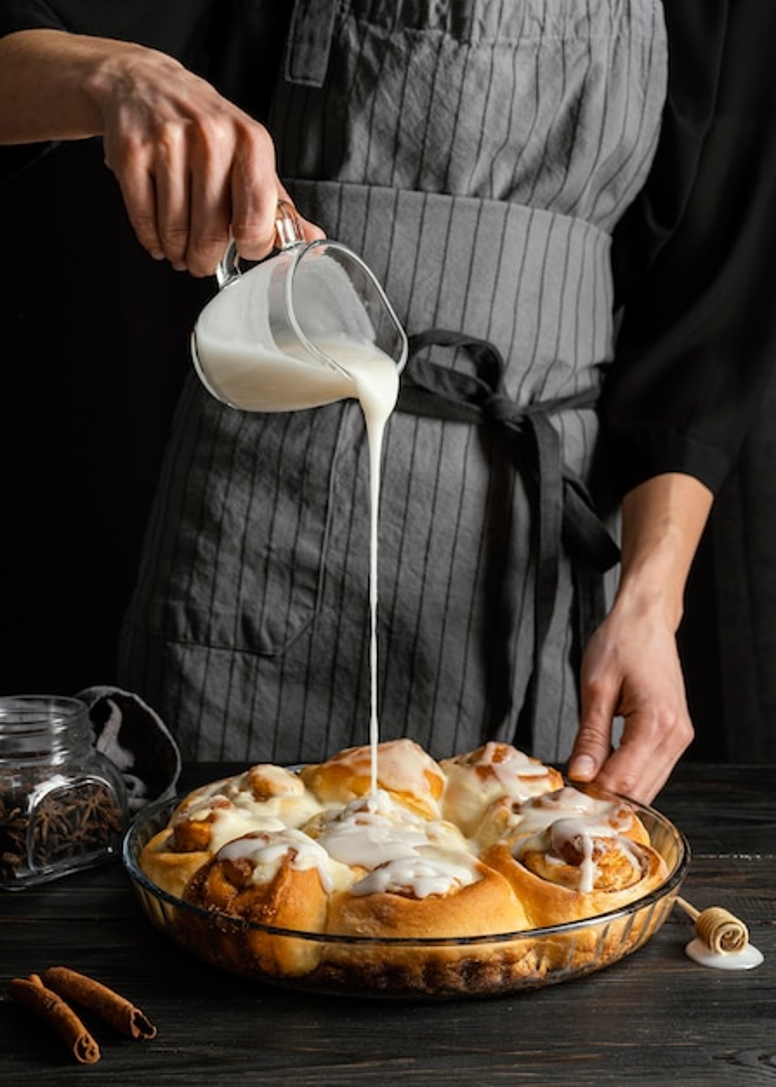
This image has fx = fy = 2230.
Q1. Quick one: depth of the glass measuring cup?
[1] 60.4 cm [2] 112.6 cm
A1. [2] 112.6 cm

Q2. Depth to the baked cinnamon rolls in dish at x=403, y=870, please.
[1] 104.7 cm [2] 154.1 cm
A2. [1] 104.7 cm

Q3. ok so the cinnamon stick at x=99, y=1001 and the point at x=325, y=120, which one is further away from the camera in this shot
[1] the point at x=325, y=120 [2] the cinnamon stick at x=99, y=1001
A3. [1] the point at x=325, y=120

Q4. Tell me how far into the scene the small iced pastry at x=224, y=820 sits, measured from the camera.
[1] 433.6 cm [2] 112.2 cm [3] 220.6 cm [4] 57.1 cm
A4. [2] 112.2 cm

